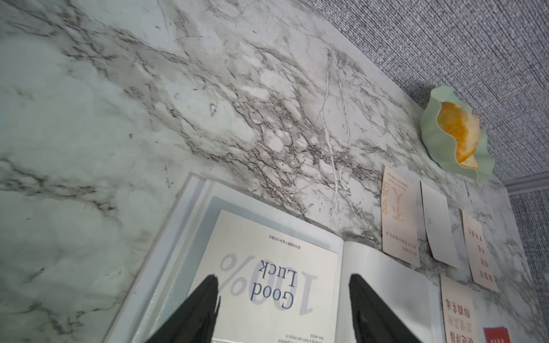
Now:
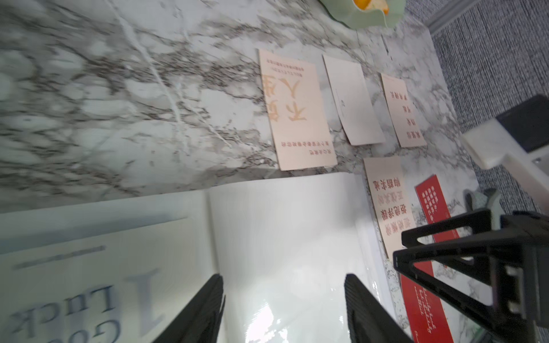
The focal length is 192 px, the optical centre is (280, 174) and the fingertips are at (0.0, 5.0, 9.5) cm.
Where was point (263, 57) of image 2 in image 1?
[386, 170]
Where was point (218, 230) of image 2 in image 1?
[347, 271]
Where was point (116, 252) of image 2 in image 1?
[303, 253]
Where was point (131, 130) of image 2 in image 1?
[316, 187]
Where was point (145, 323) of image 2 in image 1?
[303, 307]
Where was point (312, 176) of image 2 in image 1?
[402, 265]
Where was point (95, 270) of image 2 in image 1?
[292, 258]
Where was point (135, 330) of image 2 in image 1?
[298, 308]
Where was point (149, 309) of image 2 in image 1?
[307, 299]
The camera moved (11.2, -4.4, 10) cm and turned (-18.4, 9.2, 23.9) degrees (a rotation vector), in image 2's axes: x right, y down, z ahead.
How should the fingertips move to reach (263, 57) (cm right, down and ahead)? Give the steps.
Same point in image 1: (386, 170)
Lens distortion: small
Corrected for the turn = (386, 170) rotated by (18.4, -9.2, -23.9) degrees = (334, 71)
Shift in x = 334 - 263 = 71 px
Pixels from centre = 334 - 280 = 54 px
Depth = (focal length × move right - pixels from centre × move ahead) / shift = (192 × 11.2 - 54 × 10) / 71 = (2150.4 - 540) / 71 = 1610.4 / 71 = 22.7 cm
Right of the camera ≈ -2.0 cm
Down from the camera ≈ -13.0 cm
From the fingertips = (right, down, depth) - fingertips = (-2.0, -13.0, 22.7) - (0.0, 5.0, 9.5) = (-2.0, -18.0, 13.2) cm
Between the fingers? no
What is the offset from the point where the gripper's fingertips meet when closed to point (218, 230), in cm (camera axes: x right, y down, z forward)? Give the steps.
Same point in image 1: (347, 271)
Lens distortion: small
Corrected for the turn = (347, 271) rotated by (18.4, -9.2, -23.9) degrees = (328, 177)
Shift in x = 328 - 218 = 110 px
Pixels from centre = 328 - 280 = 48 px
Depth = (focal length × move right - pixels from centre × move ahead) / shift = (192 × 11.2 - 48 × 10) / 110 = (2150.4 - 480) / 110 = 1670.4 / 110 = 15.2 cm
Right of the camera ≈ -4.9 cm
Down from the camera ≈ 4.1 cm
From the fingertips = (right, down, depth) - fingertips = (-4.9, 4.1, 15.2) - (0.0, 5.0, 9.5) = (-4.9, -0.9, 5.7) cm
Between the fingers? no
